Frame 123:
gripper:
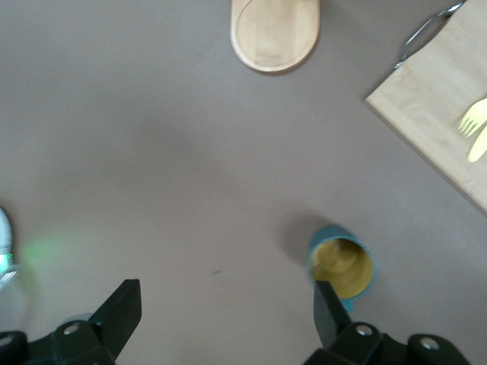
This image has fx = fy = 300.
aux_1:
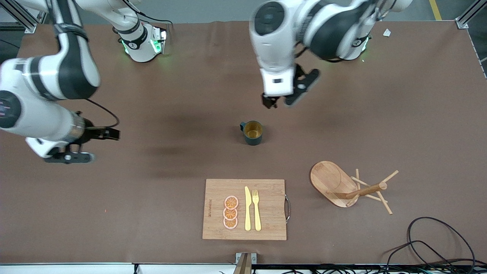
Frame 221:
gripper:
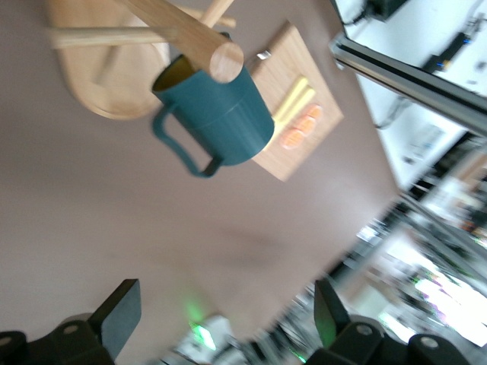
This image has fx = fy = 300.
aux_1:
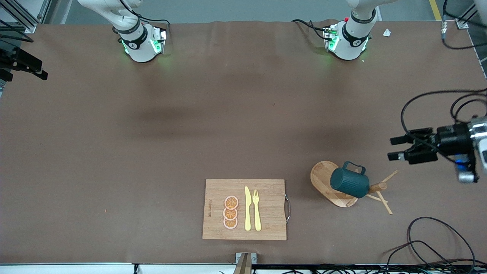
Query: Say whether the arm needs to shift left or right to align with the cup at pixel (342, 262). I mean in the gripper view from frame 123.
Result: right
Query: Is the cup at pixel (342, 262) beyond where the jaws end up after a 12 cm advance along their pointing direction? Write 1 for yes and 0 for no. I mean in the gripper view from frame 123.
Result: 1
